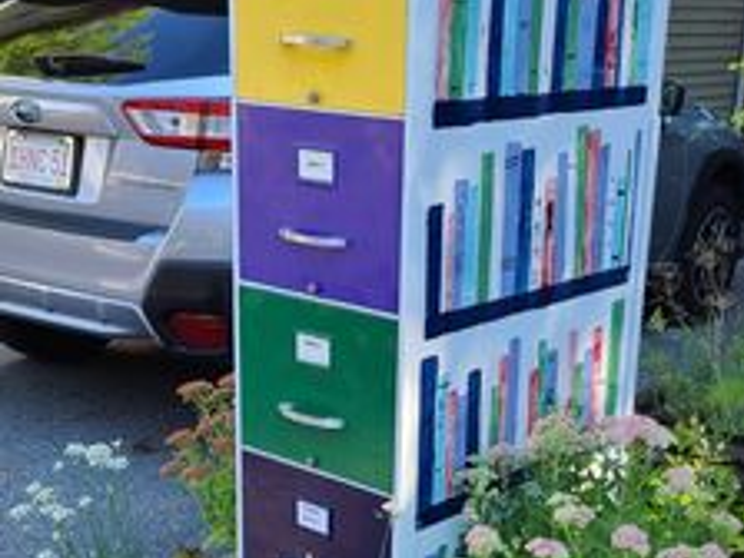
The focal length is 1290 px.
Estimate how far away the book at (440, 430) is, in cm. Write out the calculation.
Opposite edges: (441, 372), (438, 503)
Physical size: about 25.7 cm
Size in the image = sqrt((441 - 438)^2 + (503 - 372)^2) = 131 px
Distance = focal length * physical size / size in the image = 1290 * 25.7 / 131 = 253.1 cm
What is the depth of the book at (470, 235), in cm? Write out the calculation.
Opposite edges: (472, 182), (468, 304)
Physical size: about 23.6 cm
Size in the image = sqrt((472 - 468)^2 + (304 - 182)^2) = 122 px
Distance = focal length * physical size / size in the image = 1290 * 23.6 / 122 = 249.5 cm
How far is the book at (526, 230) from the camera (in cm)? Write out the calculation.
Opposite edges: (529, 148), (521, 293)
Physical size: about 29.8 cm
Size in the image = sqrt((529 - 521)^2 + (293 - 148)^2) = 145 px
Distance = focal length * physical size / size in the image = 1290 * 29.8 / 145 = 265.1 cm
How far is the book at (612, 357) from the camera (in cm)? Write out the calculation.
Opposite edges: (618, 299), (611, 416)
Physical size: about 28.0 cm
Size in the image = sqrt((618 - 611)^2 + (416 - 299)^2) = 117 px
Distance = focal length * physical size / size in the image = 1290 * 28.0 / 117 = 308.7 cm
